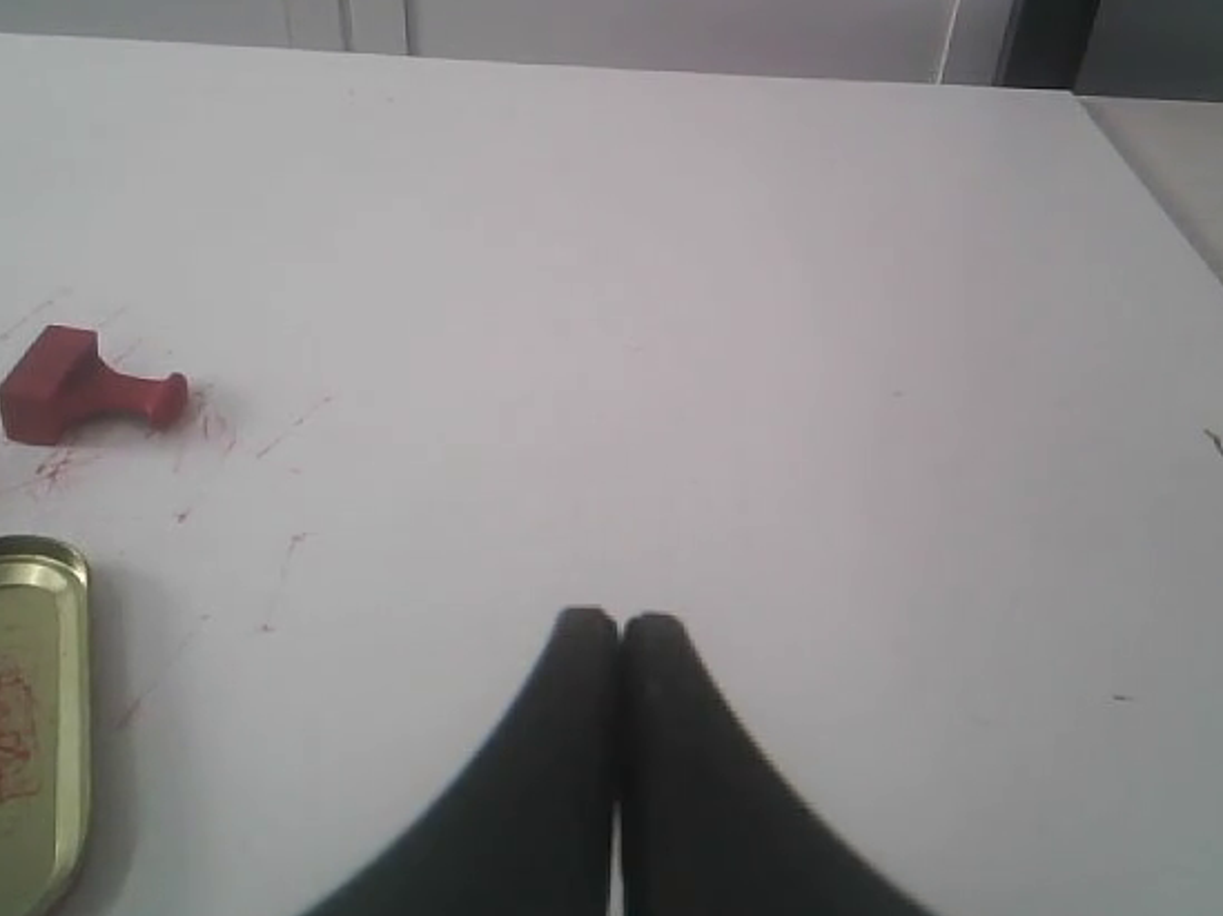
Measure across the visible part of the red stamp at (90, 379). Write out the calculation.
Actual size ≈ 3.5 cm
Opposite edges: (83, 330), (96, 422)
Size in pixels = √((96 − 83)² + (422 − 330)²) = 93 px
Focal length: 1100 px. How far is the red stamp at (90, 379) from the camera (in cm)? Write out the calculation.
Distance from the camera = focal length × actual size / size in pixels = 1100 × 3.5 / 93 = 41.4 cm
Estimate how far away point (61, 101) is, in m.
0.649
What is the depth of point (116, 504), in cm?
37.9
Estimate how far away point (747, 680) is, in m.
0.325
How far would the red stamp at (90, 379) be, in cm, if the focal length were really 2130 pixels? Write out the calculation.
Distance from the camera = focal length × actual size / size in pixels = 2130 × 3.5 / 93 = 80.2 cm
